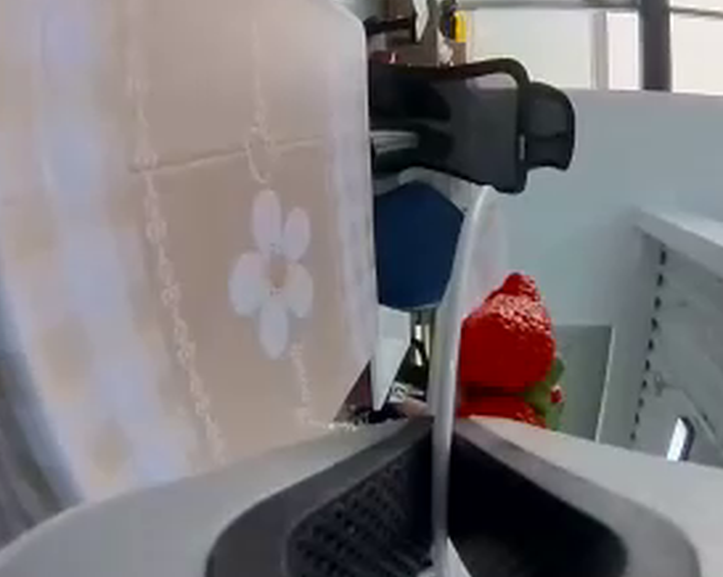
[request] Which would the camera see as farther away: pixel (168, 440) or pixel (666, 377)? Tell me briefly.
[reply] Pixel (666, 377), it's more distant.
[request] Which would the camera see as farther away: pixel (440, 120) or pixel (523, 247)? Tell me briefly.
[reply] Pixel (523, 247), it's more distant.
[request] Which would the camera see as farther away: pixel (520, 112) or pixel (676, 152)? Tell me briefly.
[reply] Pixel (676, 152), it's more distant.
